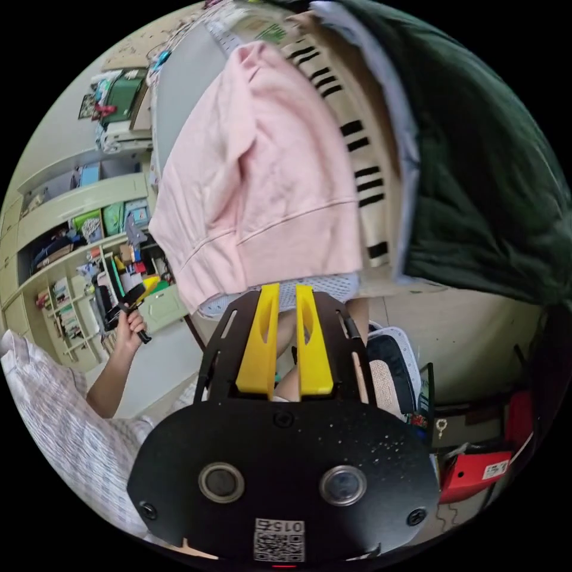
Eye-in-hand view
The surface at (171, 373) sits 1.826 m from the camera.
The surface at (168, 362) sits 1.803 m from the camera.
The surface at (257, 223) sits 0.215 m from the camera.
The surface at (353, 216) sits 0.158 m from the camera.
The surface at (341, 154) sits 0.132 m from the camera.
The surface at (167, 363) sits 1.799 m from the camera.
